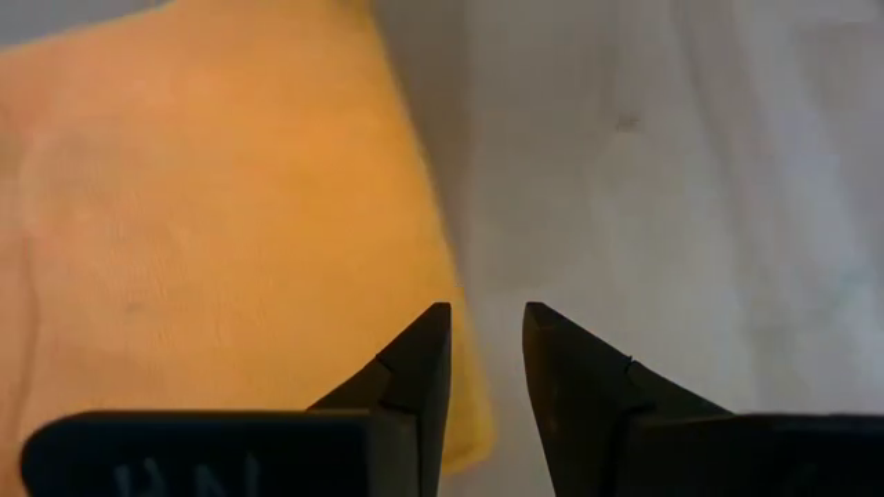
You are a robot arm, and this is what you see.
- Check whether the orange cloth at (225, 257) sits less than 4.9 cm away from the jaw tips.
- no
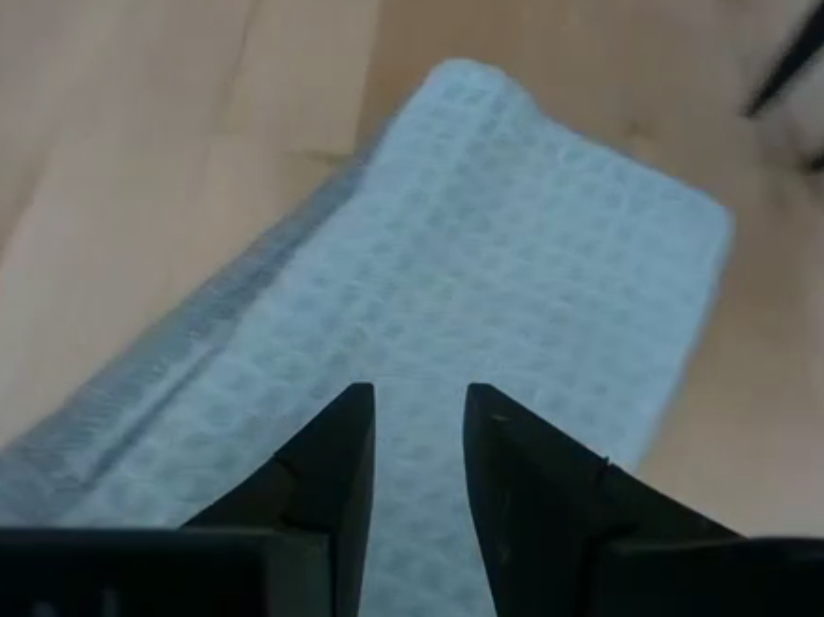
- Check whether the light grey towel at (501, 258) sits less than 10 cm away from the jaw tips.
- yes
